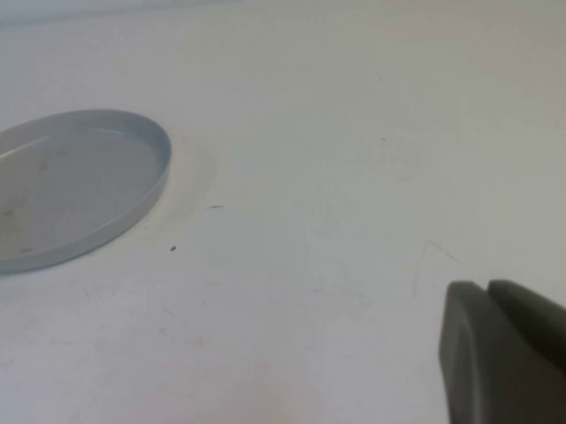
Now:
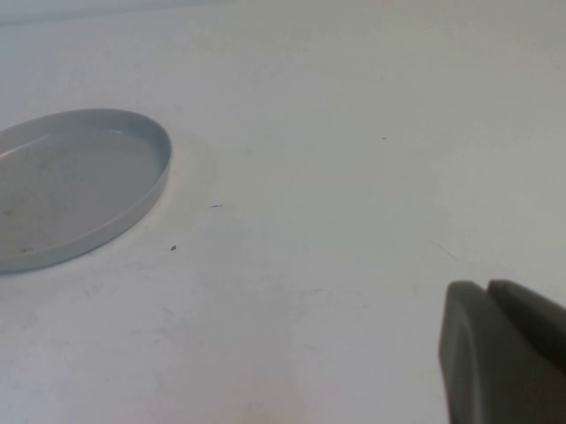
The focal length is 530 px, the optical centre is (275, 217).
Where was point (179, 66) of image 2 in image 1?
[178, 67]
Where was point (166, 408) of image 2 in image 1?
[166, 408]
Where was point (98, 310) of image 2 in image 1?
[98, 311]
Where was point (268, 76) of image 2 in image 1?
[267, 77]
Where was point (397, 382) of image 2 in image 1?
[396, 382]
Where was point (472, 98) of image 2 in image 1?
[471, 99]
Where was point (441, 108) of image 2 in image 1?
[440, 109]
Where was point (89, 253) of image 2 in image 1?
[89, 254]
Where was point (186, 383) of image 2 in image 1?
[185, 384]
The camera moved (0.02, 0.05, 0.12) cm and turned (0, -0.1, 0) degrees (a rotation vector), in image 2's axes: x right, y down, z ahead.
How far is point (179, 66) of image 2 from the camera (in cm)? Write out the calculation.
In image 1: (178, 67)
Lens distortion: small
With the camera's turn undone = (178, 67) rotated by (0, 0.1, 0) degrees = (179, 67)
Parallax in y = 67 - 66 = 1 px, too small to triangulate
Depth: about 55.2 cm
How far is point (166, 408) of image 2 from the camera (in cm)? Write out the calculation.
In image 1: (166, 408)
Lens distortion: small
With the camera's turn undone = (166, 408) rotated by (0, 0.1, 0) degrees = (167, 408)
Parallax in x = 167 - 166 = 1 px, too small to triangulate
Depth: about 25.4 cm
